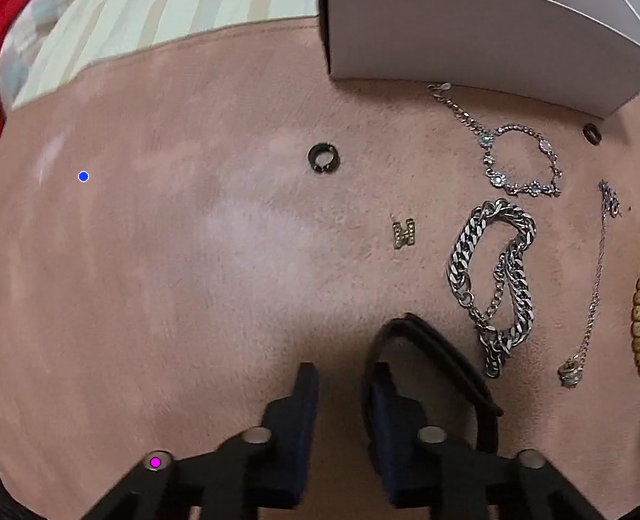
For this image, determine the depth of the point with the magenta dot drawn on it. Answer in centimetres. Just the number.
6.2
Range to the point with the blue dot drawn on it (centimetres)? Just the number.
14.9
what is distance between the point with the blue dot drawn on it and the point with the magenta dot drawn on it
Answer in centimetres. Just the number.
16.2
